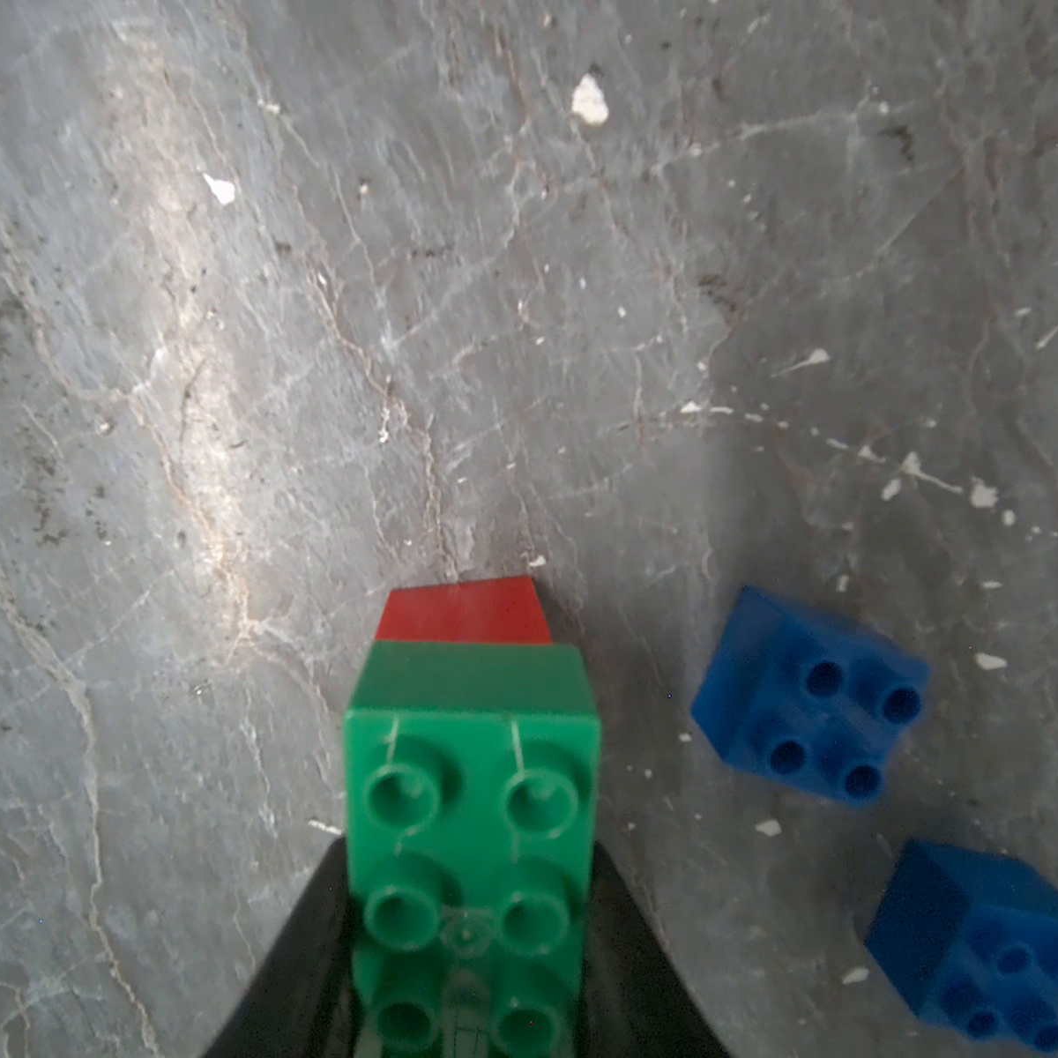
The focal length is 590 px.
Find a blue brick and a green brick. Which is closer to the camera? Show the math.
Blue brick: at (812, 692), depth ≈ 11.4 cm
Green brick: at (471, 725), depth ≈ 6.9 cm
Depths: 6.9 < 11.4
Closer to the camera: green brick
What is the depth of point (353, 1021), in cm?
6.9
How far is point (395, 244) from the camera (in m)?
0.118
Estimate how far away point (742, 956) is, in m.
0.153
